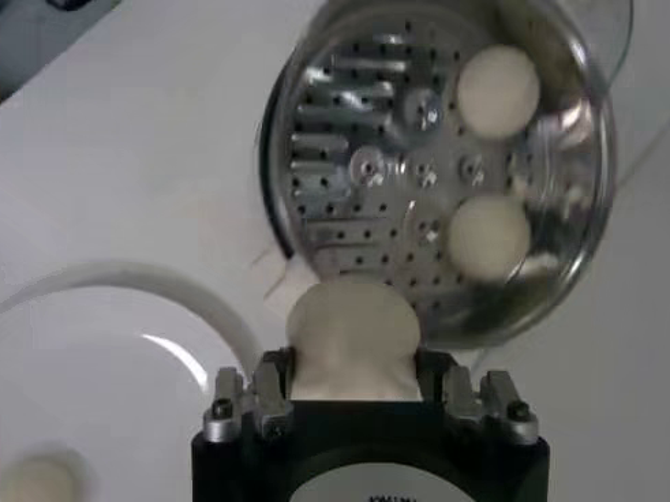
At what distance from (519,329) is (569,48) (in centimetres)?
24.0

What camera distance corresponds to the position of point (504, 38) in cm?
41.0

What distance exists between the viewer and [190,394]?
0.492m

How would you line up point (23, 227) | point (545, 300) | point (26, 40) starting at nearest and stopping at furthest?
point (545, 300)
point (23, 227)
point (26, 40)

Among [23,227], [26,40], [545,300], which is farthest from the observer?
[26,40]

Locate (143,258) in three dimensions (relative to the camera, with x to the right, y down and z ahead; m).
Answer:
(-0.205, 0.008, 0.478)

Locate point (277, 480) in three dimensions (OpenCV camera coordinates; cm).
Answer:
(-1.7, 6.7, 12.8)

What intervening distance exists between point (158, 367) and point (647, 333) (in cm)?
71.1

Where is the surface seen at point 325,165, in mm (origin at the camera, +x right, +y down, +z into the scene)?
(-8, -73, 382)

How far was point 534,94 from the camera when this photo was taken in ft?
1.304

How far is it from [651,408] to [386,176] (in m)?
0.636

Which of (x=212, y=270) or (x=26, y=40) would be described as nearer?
(x=212, y=270)

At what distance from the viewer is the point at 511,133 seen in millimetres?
414

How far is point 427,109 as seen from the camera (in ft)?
1.336

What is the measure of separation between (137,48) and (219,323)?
30.8 centimetres

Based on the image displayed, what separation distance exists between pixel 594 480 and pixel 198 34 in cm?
82.5

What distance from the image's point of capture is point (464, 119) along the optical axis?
0.416m

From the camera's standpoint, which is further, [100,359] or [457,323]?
[100,359]

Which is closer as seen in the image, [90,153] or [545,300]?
[545,300]

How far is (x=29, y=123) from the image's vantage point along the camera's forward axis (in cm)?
44.3

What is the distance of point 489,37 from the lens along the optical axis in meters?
0.416

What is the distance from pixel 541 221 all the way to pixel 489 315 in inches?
4.34

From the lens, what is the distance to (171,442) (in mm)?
491
